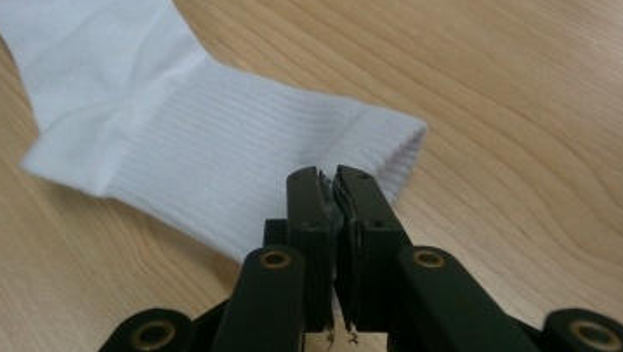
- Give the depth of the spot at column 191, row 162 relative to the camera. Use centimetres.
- I'd estimate 16.3 centimetres.
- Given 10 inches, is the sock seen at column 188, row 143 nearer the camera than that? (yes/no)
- yes
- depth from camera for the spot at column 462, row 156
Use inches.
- Close to 6.4 inches.
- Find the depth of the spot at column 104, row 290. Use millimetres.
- Close to 146 millimetres.
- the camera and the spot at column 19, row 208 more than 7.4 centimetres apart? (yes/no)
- yes
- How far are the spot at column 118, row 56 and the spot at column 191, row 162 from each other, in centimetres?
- Around 8.2 centimetres.
